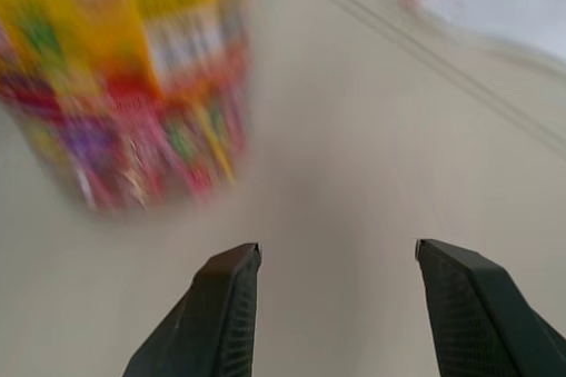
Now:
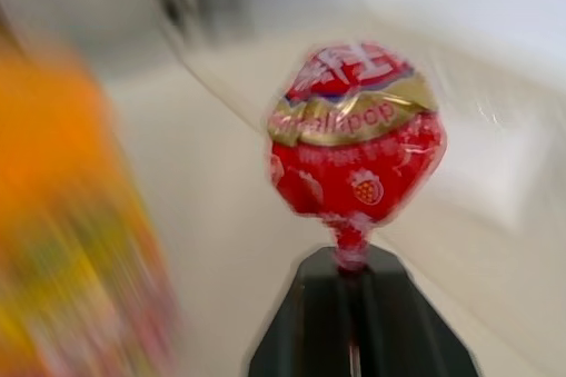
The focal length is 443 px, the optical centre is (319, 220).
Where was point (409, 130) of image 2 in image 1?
out of view
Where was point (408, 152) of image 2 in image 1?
moved
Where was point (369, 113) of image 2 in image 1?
out of view
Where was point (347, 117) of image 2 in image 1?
out of view
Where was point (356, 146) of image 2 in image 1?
out of view
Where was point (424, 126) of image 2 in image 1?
moved
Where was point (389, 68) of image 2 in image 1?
out of view
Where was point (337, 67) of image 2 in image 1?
out of view
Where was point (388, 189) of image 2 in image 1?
moved
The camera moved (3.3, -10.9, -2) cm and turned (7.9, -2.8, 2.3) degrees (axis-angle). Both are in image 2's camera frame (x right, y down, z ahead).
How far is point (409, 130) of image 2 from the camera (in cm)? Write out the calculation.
In image 1: out of view, so can't triangulate
Depth ≈ 7.5 cm
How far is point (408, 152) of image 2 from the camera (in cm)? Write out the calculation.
In image 1: it moved, so can't triangulate
Depth ≈ 7.5 cm
